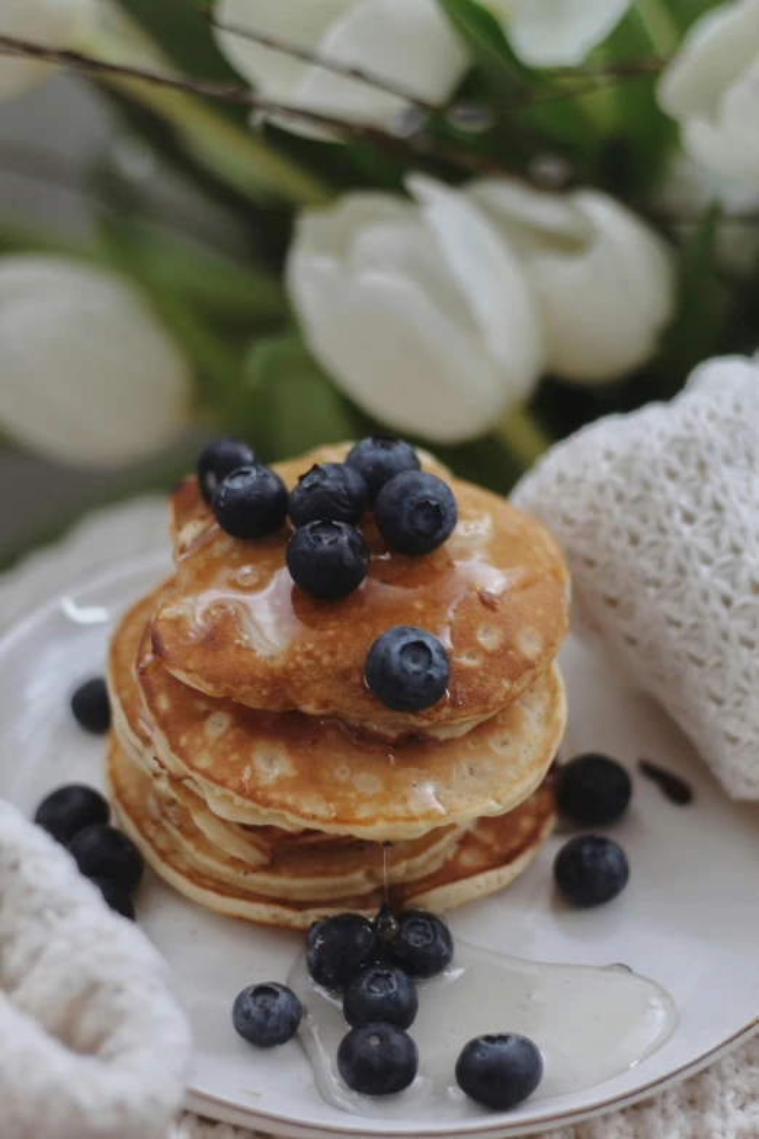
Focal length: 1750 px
Query: Can you estimate how wide the stack of pancakes actually is?
Result: 86 millimetres
Query: Depth reading at the blueberry at pixel x=499, y=1069?
Result: 302 millimetres
Query: The blueberry at pixel x=499, y=1069 — how wide is it in reality?
Result: 15 millimetres
Query: Find the depth of the stack of pancakes.
Result: 332 millimetres
